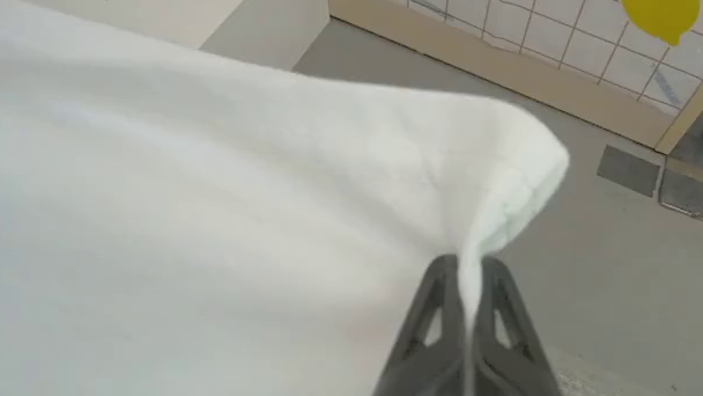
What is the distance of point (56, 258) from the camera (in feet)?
0.66

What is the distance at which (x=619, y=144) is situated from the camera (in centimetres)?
66.7

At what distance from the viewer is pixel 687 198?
62.3cm

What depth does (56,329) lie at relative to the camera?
7.57 inches

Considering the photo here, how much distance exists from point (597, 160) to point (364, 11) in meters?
0.35

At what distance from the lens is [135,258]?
7.55 inches

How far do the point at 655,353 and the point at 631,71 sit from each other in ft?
1.00

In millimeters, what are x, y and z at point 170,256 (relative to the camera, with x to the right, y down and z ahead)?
(-55, 18, 188)

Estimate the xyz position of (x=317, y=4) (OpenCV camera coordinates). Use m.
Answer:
(-0.040, -0.245, 0.745)

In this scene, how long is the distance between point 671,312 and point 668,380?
0.07 metres

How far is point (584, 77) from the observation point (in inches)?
24.93

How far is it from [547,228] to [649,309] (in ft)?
0.46

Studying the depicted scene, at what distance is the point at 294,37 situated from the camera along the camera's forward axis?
731 millimetres

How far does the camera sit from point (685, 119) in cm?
59.9

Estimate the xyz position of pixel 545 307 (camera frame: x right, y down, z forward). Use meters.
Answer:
(0.203, 0.115, 0.572)

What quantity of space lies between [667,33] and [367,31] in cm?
38.2

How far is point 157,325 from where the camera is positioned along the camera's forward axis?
18.5 cm
